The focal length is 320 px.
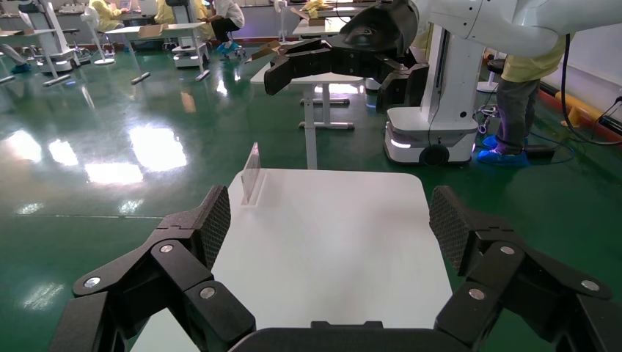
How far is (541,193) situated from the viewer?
2173mm

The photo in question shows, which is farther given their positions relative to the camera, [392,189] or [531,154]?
[531,154]

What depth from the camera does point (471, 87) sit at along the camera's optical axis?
2.04m

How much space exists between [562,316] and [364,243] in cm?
68.9

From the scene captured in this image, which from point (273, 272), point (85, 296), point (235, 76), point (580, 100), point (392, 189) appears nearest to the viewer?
point (85, 296)

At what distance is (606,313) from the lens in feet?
0.27

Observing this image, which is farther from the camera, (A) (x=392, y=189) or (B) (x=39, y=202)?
(B) (x=39, y=202)

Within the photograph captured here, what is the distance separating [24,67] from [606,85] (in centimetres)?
722.4

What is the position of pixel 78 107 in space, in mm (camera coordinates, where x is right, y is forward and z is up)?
(-2664, 3605, 826)

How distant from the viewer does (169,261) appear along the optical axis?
0.323ft

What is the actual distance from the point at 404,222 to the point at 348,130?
226.3 cm

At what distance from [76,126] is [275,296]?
353.2 centimetres

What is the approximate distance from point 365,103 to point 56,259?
3.04 m

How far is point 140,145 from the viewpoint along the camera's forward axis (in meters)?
2.85

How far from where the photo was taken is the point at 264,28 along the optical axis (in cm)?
525.4

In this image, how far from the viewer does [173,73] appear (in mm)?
4671

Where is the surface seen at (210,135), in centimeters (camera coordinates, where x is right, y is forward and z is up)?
(-96.2, 302.1, 42.2)

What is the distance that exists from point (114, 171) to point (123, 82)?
2.41m

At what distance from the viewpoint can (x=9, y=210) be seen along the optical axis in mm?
2120

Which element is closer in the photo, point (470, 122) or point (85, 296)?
point (85, 296)

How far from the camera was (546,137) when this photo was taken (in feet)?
9.59

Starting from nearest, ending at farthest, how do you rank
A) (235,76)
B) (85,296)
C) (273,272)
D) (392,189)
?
(85,296)
(273,272)
(392,189)
(235,76)

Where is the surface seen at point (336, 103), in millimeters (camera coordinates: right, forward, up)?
(276, 3590, 863)
